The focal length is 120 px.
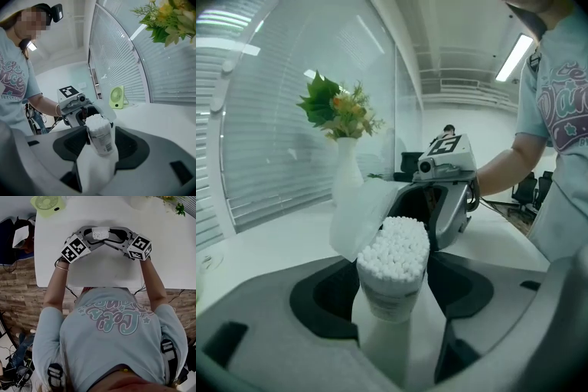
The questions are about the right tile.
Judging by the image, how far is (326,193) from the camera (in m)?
0.422

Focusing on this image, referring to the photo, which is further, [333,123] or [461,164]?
[333,123]

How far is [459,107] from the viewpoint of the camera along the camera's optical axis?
8.013ft

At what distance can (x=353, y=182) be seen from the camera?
12.27 inches

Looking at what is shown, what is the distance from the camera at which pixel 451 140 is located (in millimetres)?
174

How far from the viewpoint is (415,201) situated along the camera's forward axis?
0.183 meters

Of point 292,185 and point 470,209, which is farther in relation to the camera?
point 292,185

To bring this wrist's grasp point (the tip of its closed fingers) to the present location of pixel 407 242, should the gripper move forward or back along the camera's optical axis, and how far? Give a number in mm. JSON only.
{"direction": "back", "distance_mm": 37}

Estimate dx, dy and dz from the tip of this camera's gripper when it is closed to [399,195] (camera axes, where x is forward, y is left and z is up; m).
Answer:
(0.063, -0.003, 0.055)

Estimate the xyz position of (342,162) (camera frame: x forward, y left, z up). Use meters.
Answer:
(0.295, 0.135, 0.091)

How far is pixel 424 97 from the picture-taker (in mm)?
2397

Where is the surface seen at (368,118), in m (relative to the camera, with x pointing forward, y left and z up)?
(0.269, 0.064, 0.206)

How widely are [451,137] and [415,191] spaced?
4.92 inches

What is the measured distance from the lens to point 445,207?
10.9 centimetres

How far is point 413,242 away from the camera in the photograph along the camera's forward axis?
72 mm

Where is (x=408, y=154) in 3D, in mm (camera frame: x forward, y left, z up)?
(784, -122, 295)

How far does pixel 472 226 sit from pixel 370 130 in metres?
0.363

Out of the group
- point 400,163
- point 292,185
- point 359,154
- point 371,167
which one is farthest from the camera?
point 400,163

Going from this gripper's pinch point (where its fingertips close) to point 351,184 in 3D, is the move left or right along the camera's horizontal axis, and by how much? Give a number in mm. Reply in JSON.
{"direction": "left", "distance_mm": 120}

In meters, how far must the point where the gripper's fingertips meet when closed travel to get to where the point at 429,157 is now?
0.141

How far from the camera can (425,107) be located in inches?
106.58

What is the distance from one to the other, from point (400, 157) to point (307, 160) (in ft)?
3.170

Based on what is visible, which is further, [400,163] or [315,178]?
[400,163]

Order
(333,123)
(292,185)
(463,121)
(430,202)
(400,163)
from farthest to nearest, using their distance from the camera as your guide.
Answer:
(463,121) > (400,163) > (292,185) > (333,123) > (430,202)

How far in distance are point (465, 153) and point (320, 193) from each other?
0.456 m

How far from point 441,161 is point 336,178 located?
0.852ft

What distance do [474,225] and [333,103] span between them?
42.1 centimetres
